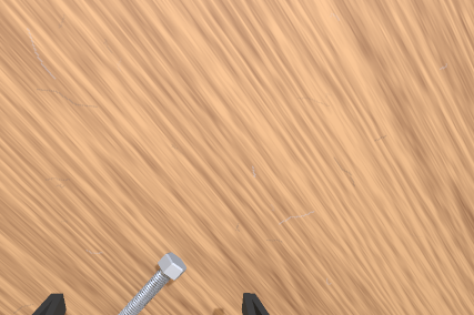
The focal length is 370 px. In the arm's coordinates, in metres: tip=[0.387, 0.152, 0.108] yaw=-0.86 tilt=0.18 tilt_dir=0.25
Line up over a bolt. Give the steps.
Bolt: pixel (152, 286)
Going straight down, the gripper lands at: (153, 266)
Offset right in the image ~ 0.000 m
Offset up in the image ~ -0.005 m
Image right, in the arm's axes = (cos(yaw), sin(yaw)) = (cos(-0.86), sin(-0.86)) = (0.652, -0.758)
Image up, in the arm's axes = (-sin(yaw), cos(yaw)) = (0.758, 0.652)
Move = offset right * image right + offset up * image up = 0.000 * (0.652, -0.758) + (-0.005) * (0.758, 0.652) = (-0.004, -0.003) m
New position = tip + move = (0.387, 0.152) + (-0.004, -0.003) = (0.383, 0.149) m
Length of the move = sqrt((-0.004)**2 + (-0.003)**2) = 0.005 m
Lined up before the move (within 0.02 m)? 0.005 < 0.02, so yes
